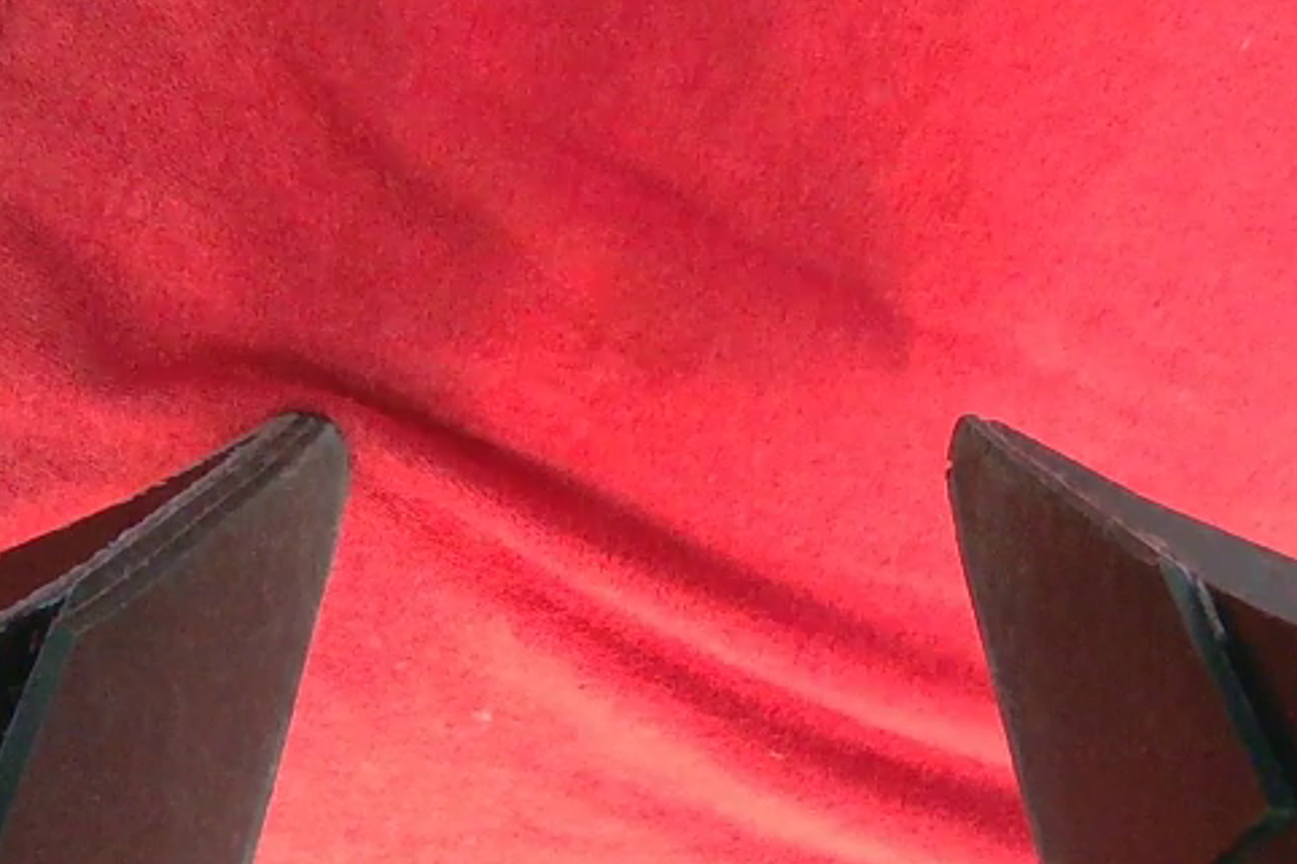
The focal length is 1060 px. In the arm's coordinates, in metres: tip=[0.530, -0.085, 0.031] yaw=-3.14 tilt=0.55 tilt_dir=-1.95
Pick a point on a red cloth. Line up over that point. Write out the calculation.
Red cloth: pixel (649, 82)
Where the gripper would land: (628, 400)
Gap right in the image ≈ 0.003 m
Gap up in the image ≈ 0.048 m
Image right, in the arm's axes = (cos(yaw), sin(yaw)) = (cos(-3.14), sin(-3.14)) = (-1.000, -0.002)
Image up, in the arm's axes = (-sin(yaw), cos(yaw)) = (0.002, -1.000)
Move = gap right * image right + gap up * image up = 0.003 * (-1.000, -0.002) + 0.048 * (0.002, -1.000) = (-0.003, -0.048) m
Goal = tip + move = (0.530, -0.085) + (-0.003, -0.048) = (0.527, -0.133) m
Distance to move = sqrt((-0.003)^2 + (-0.048)^2) = 0.048 m
Lined up already (within 0.02 m)? 0.048 >= 0.02, so no
